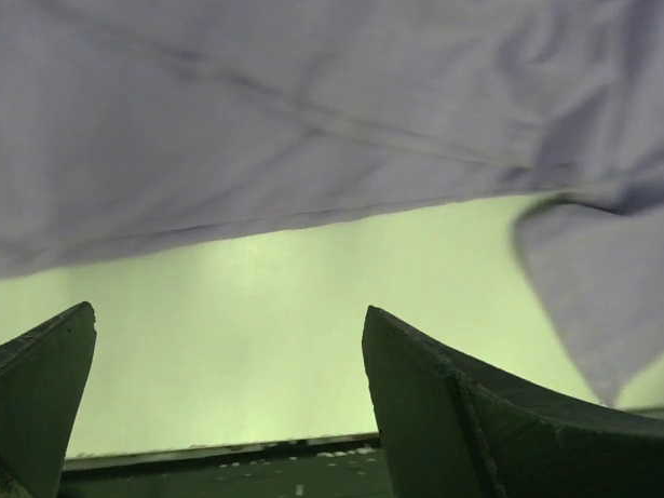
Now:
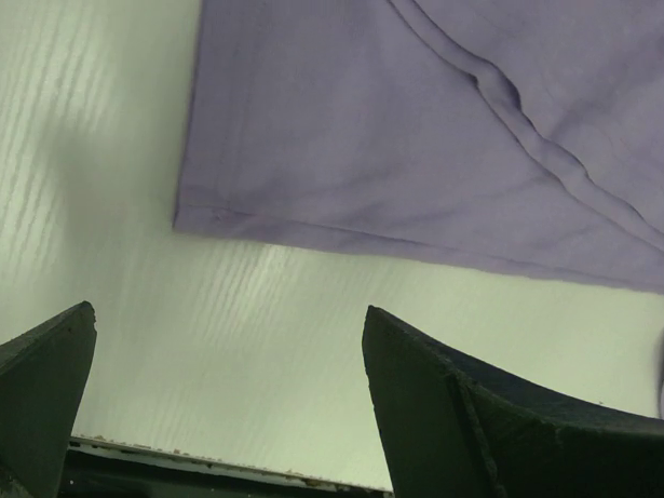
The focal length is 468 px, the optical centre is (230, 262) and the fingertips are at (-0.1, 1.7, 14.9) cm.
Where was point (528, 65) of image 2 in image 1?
[243, 44]
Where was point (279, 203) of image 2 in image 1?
[67, 230]
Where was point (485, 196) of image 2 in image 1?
[260, 165]
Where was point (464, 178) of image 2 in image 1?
[232, 157]
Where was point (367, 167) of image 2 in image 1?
[135, 176]
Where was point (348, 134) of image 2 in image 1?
[103, 154]
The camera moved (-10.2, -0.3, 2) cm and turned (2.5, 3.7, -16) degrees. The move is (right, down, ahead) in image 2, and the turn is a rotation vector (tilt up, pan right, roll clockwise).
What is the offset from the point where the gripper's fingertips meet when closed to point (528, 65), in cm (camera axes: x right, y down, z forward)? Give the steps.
In image 1: (243, 44)
Lens distortion: small
Without the rotation = (243, 44) rotated by (-2.5, -3.7, 16) degrees = (269, 76)
Parallax in x = 269 - 528 = -259 px
Pixels from centre = 269 - 230 = 39 px
Depth = (focal length · move right - pixels from centre · move ahead) / parallax = (468 · (-10.2) - 39 · 2) / (-259) = (-4773.6 - 78) / (-259) = -4851.6 / (-259) = 18.7 cm
Right of the camera ≈ 12.1 cm
Down from the camera ≈ -8.0 cm
From the fingertips = (right, down, depth) - fingertips = (12.1, -8.0, 18.7) - (-0.1, 1.7, 14.9) = (12.2, -9.7, 3.8) cm
Is that point where the fingertips would close? no
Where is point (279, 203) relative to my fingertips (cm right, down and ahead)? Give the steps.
In image 1: (67, 230)
Lens distortion: small
Without the rotation = (67, 230) rotated by (-2.5, -3.7, 16) degrees = (46, 201)
Parallax in x = 46 - 279 = -233 px
Pixels from centre = 46 - 230 = -184 px
Depth = (focal length · move right - pixels from centre · move ahead) / parallax = (468 · (-10.2) - (-184) · 2) / (-233) = (-4773.6 - (-368)) / (-233) = -4405.6 / (-233) = 18.9 cm
Right of the camera = (x - centre x) · depth / focal length = (279 - 230) · 18.9 / 468 = 2.0 cm
Down from the camera = (y - centre y) · depth / focal length = (203 - 262) · 18.9 / 468 = -2.4 cm
From the fingertips = (right, down, depth) - fingertips = (2.0, -2.4, 18.9) - (-0.1, 1.7, 14.9) = (2.1, -4.1, 4.0) cm
Is that point where the fingertips would close? no
